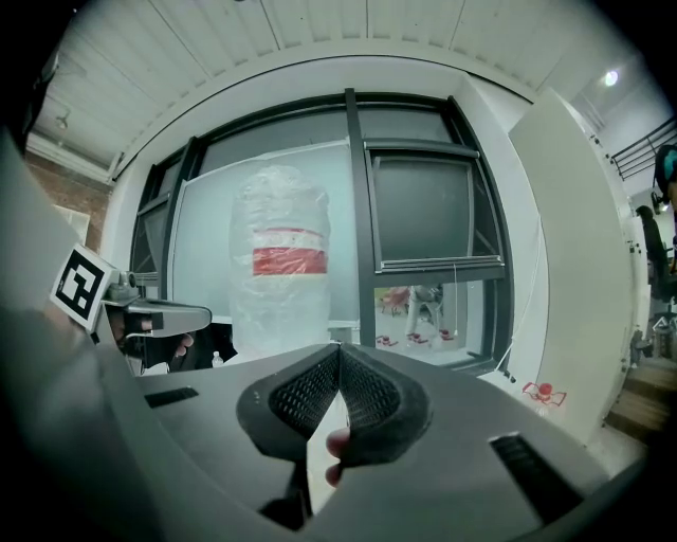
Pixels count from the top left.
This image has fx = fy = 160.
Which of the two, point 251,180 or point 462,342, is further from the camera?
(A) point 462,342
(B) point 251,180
(A)
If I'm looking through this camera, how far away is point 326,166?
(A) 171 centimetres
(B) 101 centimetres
(B)
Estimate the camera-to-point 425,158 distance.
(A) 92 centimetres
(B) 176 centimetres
(A)
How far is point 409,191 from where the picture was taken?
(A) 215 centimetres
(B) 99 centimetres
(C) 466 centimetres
(B)
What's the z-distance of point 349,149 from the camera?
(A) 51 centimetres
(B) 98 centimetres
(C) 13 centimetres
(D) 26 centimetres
(B)
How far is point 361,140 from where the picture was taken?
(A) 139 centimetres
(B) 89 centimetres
(B)
